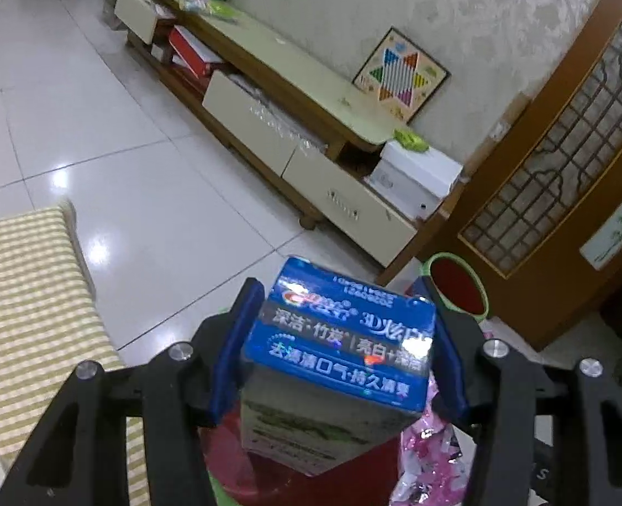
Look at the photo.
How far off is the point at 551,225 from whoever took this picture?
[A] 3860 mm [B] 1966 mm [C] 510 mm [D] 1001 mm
D
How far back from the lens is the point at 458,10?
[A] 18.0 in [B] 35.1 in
B
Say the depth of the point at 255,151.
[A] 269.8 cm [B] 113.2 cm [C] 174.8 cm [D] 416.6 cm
B
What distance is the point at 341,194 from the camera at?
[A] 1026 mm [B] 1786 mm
A
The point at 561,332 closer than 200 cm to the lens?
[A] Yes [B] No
A
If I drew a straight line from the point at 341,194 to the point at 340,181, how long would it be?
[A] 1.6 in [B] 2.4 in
A
